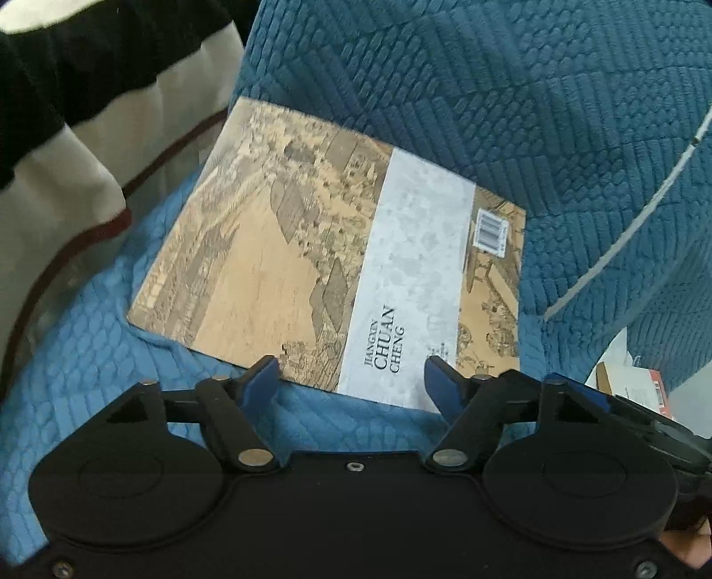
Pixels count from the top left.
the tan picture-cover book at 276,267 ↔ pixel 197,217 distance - 67 mm
